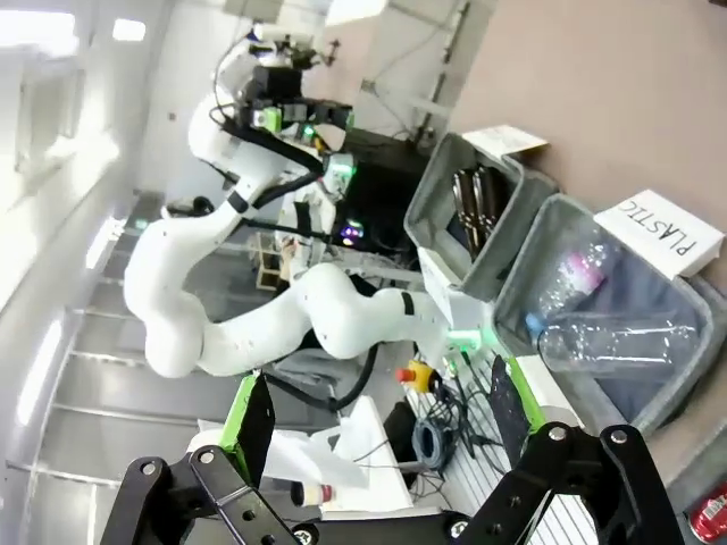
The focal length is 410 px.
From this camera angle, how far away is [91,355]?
10.001 ft

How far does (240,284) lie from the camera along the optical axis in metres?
4.927

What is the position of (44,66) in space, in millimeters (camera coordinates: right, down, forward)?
(-2490, -1676, 2231)

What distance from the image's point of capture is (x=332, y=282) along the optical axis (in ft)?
2.781

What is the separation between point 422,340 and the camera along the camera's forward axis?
0.937 meters

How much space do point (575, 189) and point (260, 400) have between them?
58.2cm

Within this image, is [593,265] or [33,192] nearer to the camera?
[593,265]

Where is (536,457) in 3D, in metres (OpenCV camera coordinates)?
(0.042, 0.042, 0.088)

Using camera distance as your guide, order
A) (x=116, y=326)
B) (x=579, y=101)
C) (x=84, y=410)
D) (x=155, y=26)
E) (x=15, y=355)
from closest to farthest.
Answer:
(x=579, y=101) < (x=15, y=355) < (x=84, y=410) < (x=116, y=326) < (x=155, y=26)

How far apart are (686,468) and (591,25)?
2.127 ft

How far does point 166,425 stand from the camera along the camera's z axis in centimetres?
293.3

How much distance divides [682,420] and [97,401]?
3598 mm

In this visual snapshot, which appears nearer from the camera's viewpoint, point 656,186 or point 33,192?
point 656,186

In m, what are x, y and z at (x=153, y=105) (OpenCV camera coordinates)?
(-2.457, -2.061, 4.151)

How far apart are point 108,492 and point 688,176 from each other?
3.361 metres

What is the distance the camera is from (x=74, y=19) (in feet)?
7.893

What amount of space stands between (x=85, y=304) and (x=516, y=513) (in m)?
4.305

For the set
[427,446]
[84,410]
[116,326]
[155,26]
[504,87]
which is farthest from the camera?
[155,26]

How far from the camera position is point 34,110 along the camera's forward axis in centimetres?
226.2

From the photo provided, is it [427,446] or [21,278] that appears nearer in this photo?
[427,446]

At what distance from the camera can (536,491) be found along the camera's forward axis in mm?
76

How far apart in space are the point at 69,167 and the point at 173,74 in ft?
5.860

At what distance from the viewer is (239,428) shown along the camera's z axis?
113 mm
